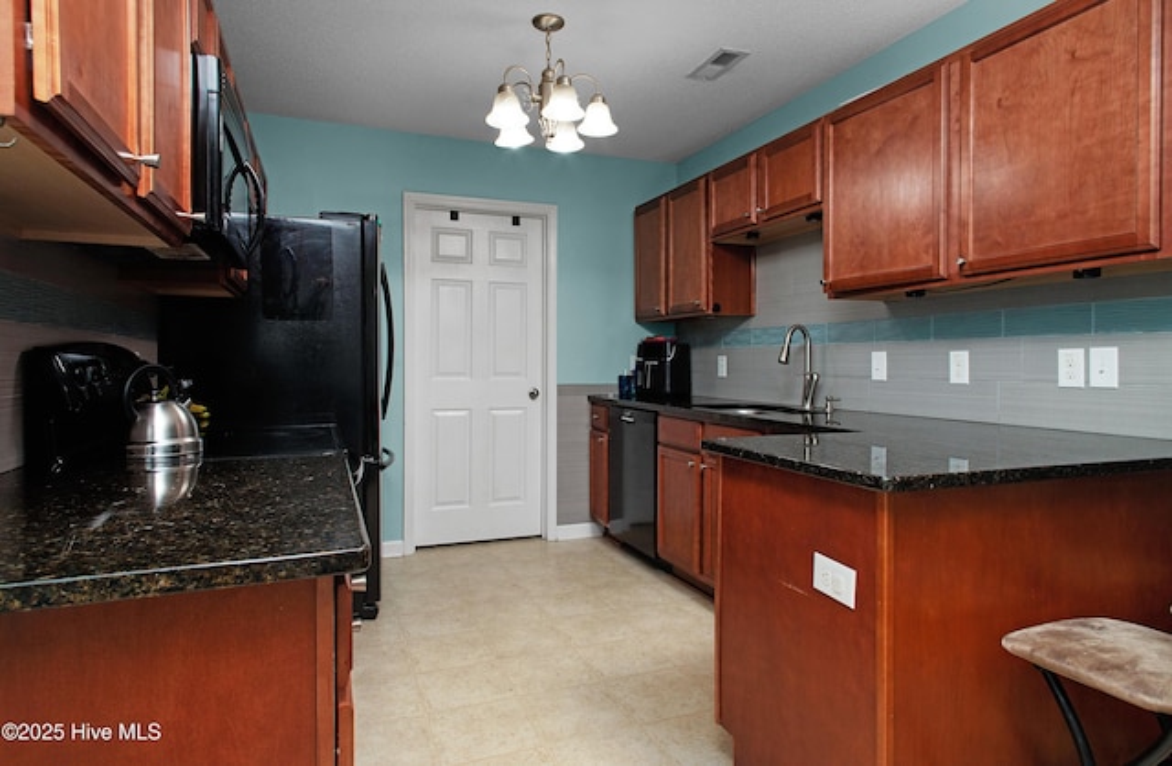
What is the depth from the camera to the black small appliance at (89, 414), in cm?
158.0
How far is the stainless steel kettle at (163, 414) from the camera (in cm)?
162.0
